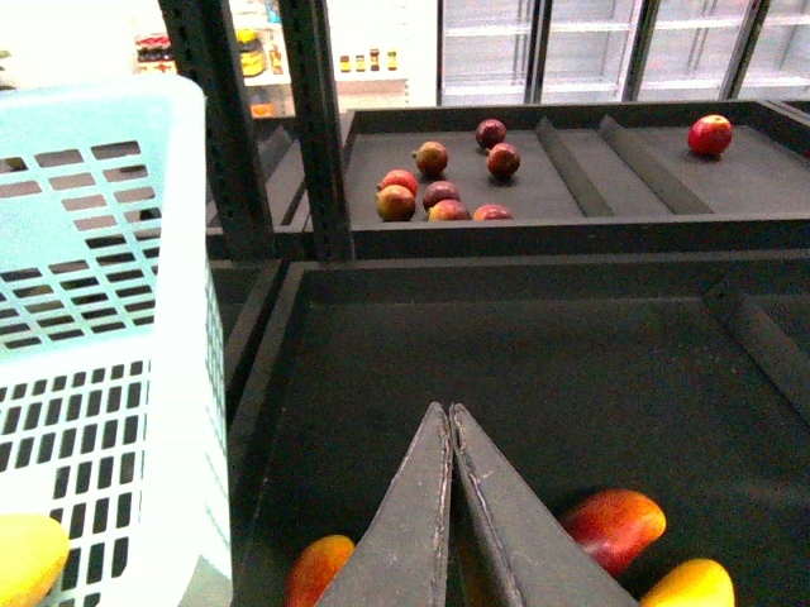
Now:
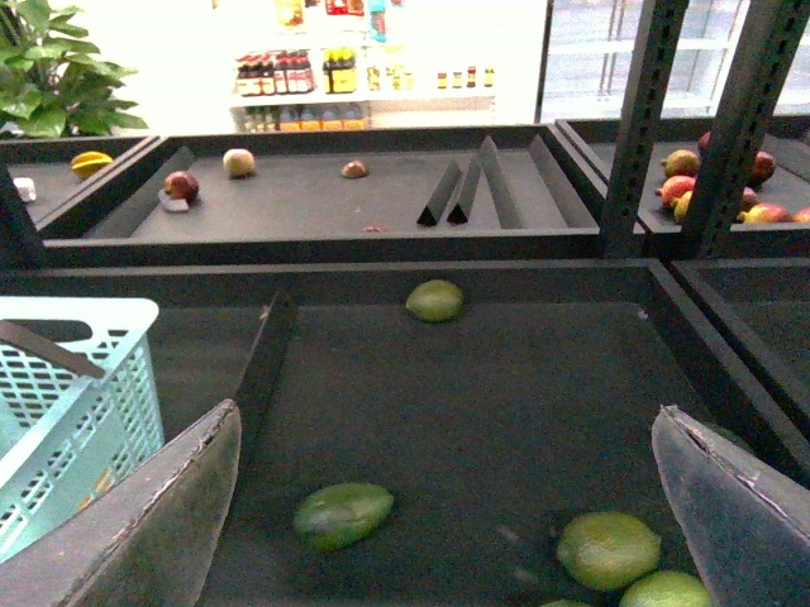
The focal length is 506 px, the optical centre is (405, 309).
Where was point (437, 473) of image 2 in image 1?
hidden
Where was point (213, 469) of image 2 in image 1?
on the gripper
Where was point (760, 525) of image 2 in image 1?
on the gripper
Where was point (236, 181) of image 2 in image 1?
hidden
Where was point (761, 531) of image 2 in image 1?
on the gripper
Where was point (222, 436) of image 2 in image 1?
on the gripper
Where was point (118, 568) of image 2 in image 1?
on the gripper
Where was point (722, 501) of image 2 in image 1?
on the gripper
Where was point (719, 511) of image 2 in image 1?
on the gripper
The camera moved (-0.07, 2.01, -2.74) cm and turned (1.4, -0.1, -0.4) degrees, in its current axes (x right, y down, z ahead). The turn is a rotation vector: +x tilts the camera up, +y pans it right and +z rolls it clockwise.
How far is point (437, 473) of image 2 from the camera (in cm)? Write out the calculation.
Match in image 1: hidden, so can't triangulate
Depth ≈ 58.3 cm
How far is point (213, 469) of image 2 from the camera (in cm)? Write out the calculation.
Match in image 1: it moves with the camera, so can't triangulate
Depth ≈ 8.5 cm
